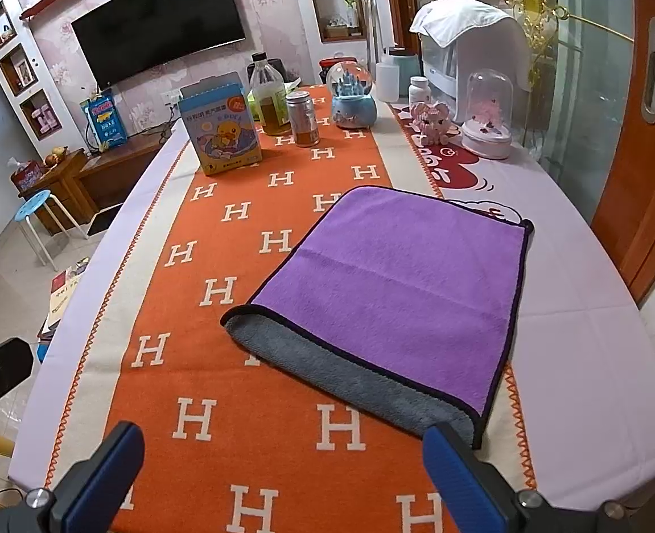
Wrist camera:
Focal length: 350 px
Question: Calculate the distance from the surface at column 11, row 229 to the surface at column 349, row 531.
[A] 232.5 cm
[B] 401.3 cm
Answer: B

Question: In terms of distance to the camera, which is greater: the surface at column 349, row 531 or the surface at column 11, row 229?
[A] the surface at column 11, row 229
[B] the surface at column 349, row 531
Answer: A

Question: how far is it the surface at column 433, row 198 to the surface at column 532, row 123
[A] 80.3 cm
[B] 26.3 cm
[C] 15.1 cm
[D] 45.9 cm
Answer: D

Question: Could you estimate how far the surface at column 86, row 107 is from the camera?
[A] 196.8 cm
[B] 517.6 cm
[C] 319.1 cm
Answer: A

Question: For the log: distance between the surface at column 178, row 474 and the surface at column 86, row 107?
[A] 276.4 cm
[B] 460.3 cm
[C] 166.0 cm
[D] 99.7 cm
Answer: A

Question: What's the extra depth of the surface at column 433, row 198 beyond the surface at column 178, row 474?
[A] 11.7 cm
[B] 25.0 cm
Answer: B

